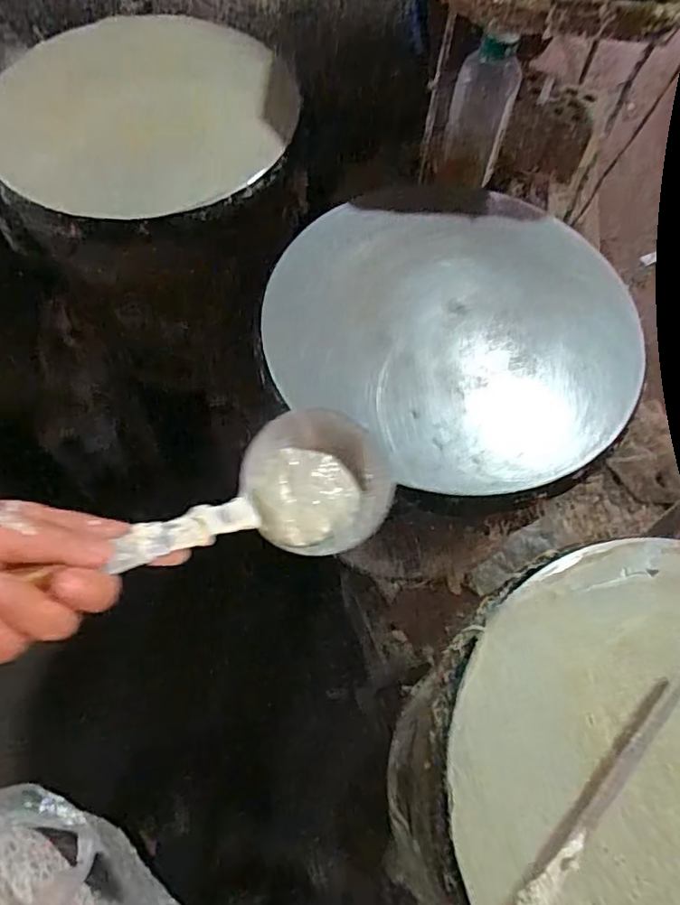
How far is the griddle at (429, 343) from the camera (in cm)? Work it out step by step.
Edges: (261, 343), (645, 343)
Actual size ≈ 38.8 cm
Apparent size = 645 - 261 = 384 px
Focal length ≈ 610 px
Depth = focal length * actual size / apparent size = 610 * 38.8 / 384 = 61.6 cm
